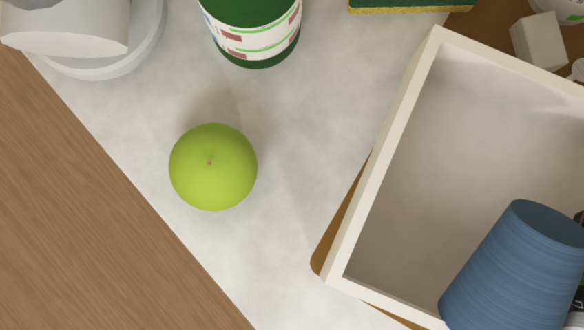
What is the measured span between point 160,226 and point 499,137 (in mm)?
915

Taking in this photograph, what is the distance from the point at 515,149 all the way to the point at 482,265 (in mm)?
173

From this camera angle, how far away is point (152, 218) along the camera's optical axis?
60.60 inches

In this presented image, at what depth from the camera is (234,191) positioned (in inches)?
26.55

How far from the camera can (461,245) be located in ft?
2.370

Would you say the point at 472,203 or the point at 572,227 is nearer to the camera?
the point at 572,227

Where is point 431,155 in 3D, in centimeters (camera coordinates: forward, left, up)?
(72.8, -11.7, 0.8)

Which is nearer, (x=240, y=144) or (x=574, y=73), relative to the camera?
(x=240, y=144)

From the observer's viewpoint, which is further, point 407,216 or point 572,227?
point 407,216

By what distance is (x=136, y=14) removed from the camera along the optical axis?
70.5 cm

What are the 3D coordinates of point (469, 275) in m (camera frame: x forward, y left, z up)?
(0.597, -0.122, -0.076)

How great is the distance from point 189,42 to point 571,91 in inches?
12.40

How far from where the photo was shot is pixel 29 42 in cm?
63.5

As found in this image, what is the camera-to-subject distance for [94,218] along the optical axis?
1.539 m

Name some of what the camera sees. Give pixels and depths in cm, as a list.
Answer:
- block [539,41]: 69.9 cm

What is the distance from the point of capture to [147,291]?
5.018ft

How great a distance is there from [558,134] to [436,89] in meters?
0.108

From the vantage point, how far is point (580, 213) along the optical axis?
2.274 feet
